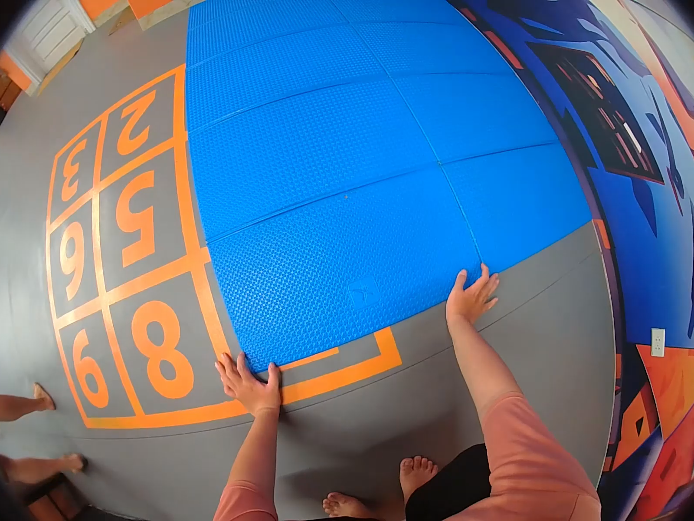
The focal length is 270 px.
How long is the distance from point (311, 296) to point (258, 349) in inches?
6.92

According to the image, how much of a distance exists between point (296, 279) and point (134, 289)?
1.536ft

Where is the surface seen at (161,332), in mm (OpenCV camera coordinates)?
(-474, 181, 540)

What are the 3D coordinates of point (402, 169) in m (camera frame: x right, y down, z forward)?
(0.139, -0.229, 0.636)

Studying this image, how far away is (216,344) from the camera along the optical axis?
54.8cm

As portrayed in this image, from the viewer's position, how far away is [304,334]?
1.867 feet

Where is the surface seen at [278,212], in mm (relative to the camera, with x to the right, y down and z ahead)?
(-159, -111, 596)

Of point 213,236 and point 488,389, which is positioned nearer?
point 488,389

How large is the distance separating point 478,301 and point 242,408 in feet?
2.036

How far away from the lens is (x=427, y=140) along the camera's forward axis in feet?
2.147

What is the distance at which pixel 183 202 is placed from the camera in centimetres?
58.7

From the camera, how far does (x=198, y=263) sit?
575 millimetres

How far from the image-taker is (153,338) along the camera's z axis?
0.536 m

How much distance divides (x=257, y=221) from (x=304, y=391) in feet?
1.345

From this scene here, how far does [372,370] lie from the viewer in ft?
1.888

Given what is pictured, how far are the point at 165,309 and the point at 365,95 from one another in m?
0.795

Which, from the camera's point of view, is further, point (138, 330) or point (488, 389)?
point (138, 330)

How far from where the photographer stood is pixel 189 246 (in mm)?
576

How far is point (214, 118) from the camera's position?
0.623 metres

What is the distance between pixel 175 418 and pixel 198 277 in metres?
0.385
